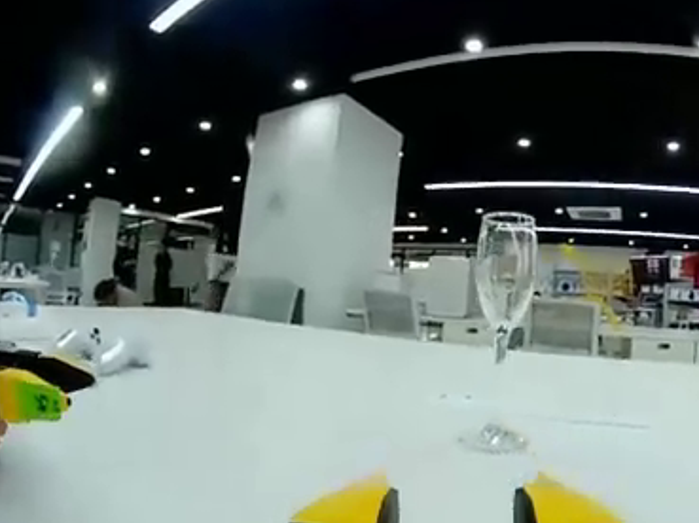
how far between pixel (135, 205) and pixel (453, 268)
(Unit: m)
6.44m
how far between pixel (554, 226) and pixel (654, 137)
(Unit: m)
1.96m
how far between pixel (286, 175) and pixel (110, 338)
(Unit: m)
2.55m
i need the depth for pixel (654, 137)
(Unit: m)
3.23m
Depth reading at pixel (286, 175) in m?
3.22m
If I'm looking through this camera, how far away is pixel (135, 205) in m?
6.74m
